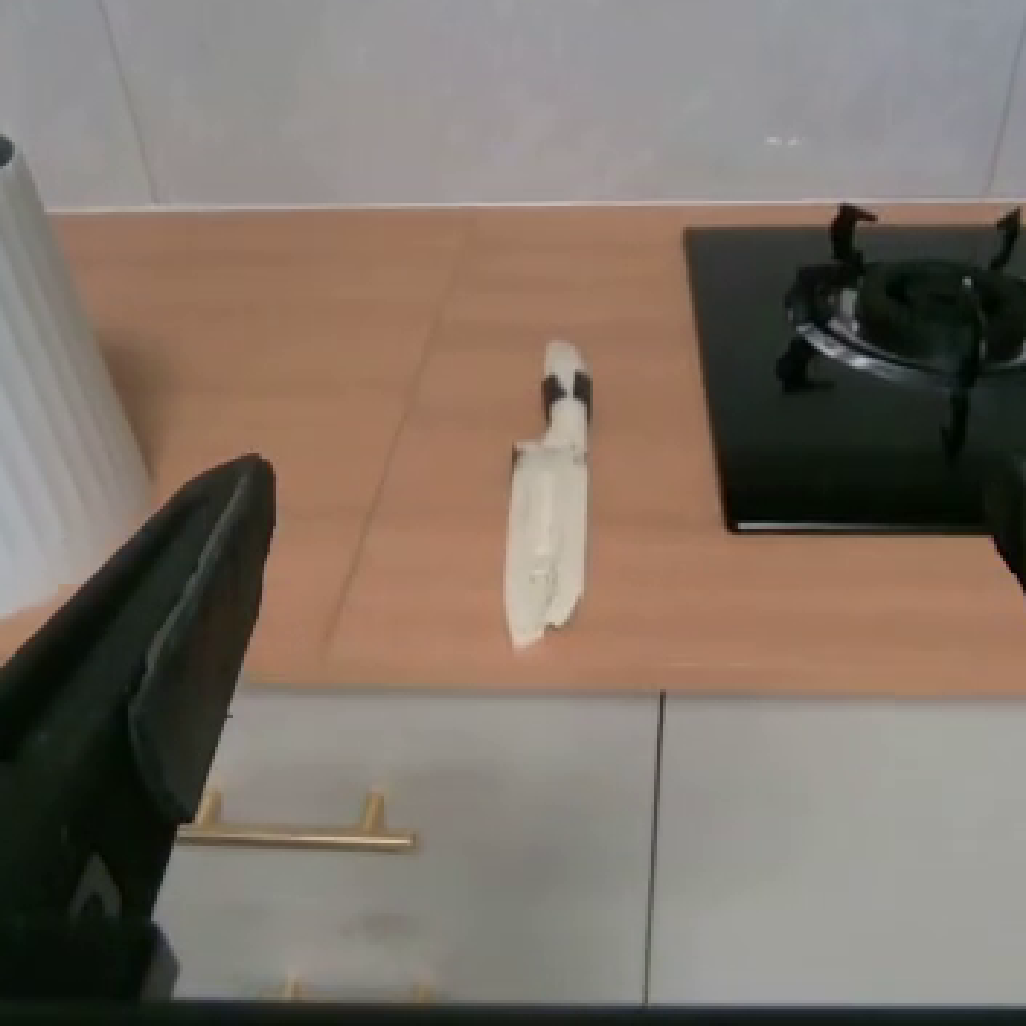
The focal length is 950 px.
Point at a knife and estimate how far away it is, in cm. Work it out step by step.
Location: (550, 527)
Edge pixels: (509, 493), (588, 497)
Size in pixels = sqrt((588 - 509)^2 + (497 - 493)^2) = 79 px
Actual size: about 4.3 cm
Distance from the camera = focal length * actual size / size in pixels = 950 * 4.3 / 79 = 51.7 cm
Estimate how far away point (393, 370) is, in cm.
63.7
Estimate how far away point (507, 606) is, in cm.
45.6
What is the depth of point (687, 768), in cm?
50.4
